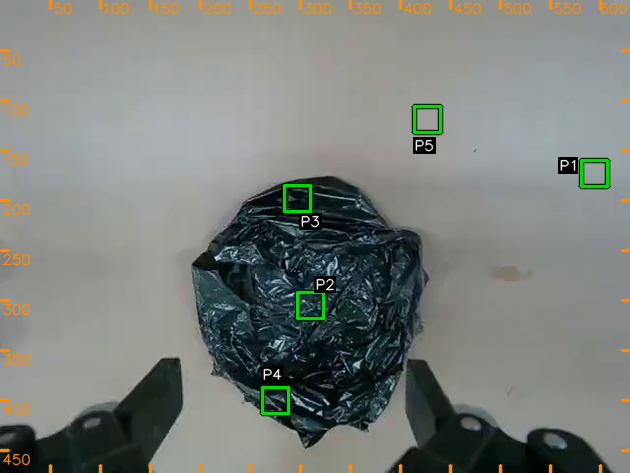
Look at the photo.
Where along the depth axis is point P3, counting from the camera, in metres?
0.523 m
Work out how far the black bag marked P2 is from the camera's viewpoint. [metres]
0.575 m
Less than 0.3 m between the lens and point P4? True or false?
false
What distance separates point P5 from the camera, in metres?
0.533 m
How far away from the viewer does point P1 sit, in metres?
0.552 m
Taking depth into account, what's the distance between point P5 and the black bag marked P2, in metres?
0.317 m
